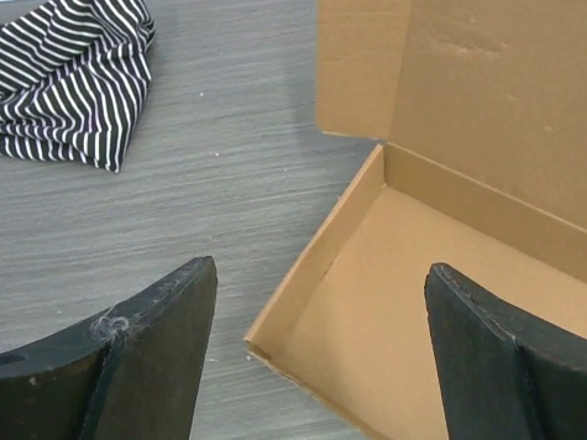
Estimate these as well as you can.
How far should the hand move laterally to line up with the box seen at x=527, y=53?
Answer: 109 mm to the right to line up with the box seen at x=527, y=53.
Going 300 mm along the direction the fingers point: short of the box seen at x=527, y=53 still?
Answer: no
